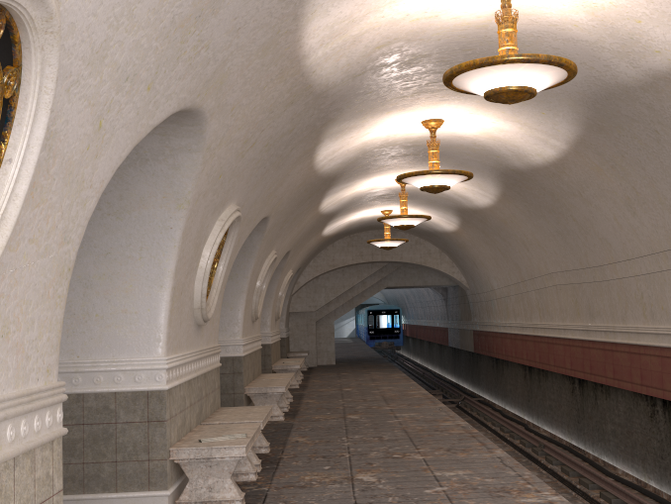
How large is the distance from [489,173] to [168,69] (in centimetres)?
1017

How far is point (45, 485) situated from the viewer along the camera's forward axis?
407 centimetres

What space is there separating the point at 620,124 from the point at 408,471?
4.27 m

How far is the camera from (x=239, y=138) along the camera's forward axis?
721 centimetres

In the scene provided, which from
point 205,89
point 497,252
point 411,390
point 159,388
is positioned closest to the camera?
point 205,89

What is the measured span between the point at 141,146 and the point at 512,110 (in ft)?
18.0

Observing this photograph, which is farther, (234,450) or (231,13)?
(234,450)

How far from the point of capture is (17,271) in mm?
3651

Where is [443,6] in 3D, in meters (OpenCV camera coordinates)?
(0.88, -1.98, 7.04)

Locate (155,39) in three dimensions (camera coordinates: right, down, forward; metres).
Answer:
(-0.85, -1.01, 4.24)

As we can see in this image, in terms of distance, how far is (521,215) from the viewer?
15.5 m

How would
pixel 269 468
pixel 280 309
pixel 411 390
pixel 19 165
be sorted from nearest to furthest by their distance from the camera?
pixel 19 165, pixel 269 468, pixel 411 390, pixel 280 309

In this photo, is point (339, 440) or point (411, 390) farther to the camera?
point (411, 390)

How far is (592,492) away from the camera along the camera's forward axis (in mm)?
11868

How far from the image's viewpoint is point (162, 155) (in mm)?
6426

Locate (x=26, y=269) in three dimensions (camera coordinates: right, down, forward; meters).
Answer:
(-1.29, 0.07, 3.75)

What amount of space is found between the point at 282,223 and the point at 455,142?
2.94m

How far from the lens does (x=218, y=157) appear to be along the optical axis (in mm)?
6940

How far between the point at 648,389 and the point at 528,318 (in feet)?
23.2

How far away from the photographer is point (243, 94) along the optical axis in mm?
6347

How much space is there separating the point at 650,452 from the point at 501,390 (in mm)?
10815

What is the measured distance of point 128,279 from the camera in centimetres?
704

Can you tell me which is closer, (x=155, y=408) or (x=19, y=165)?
(x=19, y=165)
